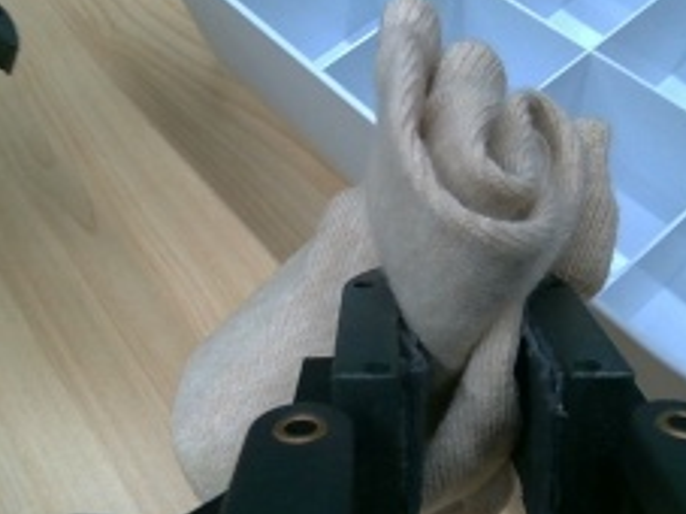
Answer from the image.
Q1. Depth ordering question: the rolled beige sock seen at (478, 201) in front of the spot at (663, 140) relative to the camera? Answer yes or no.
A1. yes

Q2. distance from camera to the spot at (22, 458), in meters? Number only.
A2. 0.247

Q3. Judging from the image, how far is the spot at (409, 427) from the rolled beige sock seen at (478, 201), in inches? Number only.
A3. 1.0

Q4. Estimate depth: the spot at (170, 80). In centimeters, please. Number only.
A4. 33.1

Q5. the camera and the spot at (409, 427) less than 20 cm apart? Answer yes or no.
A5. yes

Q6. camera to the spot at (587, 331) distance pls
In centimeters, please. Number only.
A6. 7.7

